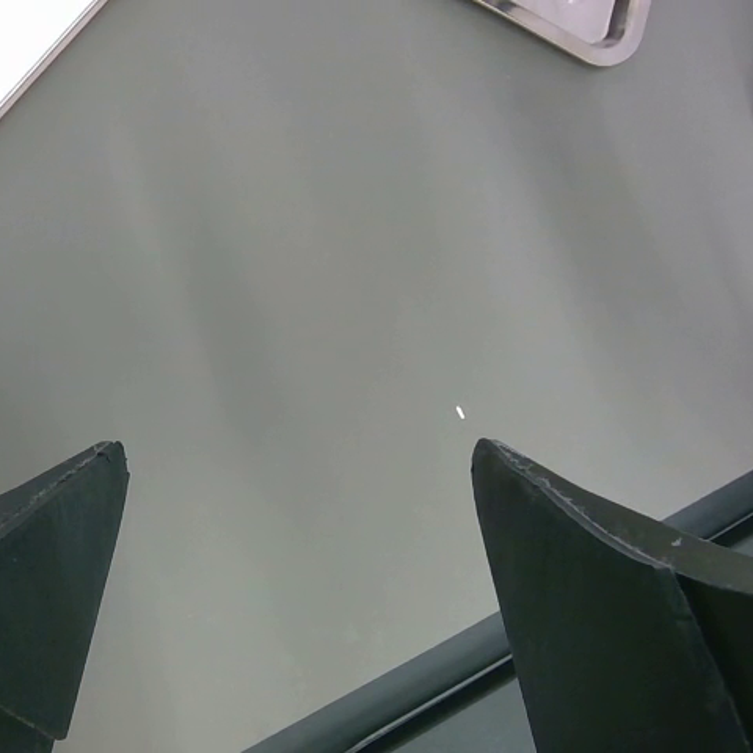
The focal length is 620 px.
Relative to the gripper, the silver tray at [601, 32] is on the right.
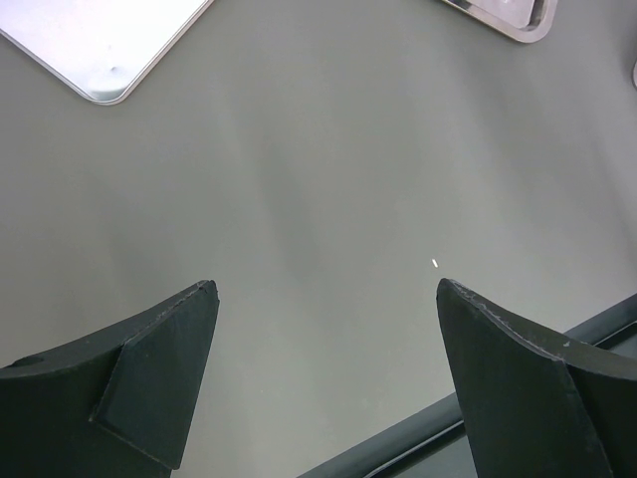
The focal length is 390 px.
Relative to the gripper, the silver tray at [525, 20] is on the right.
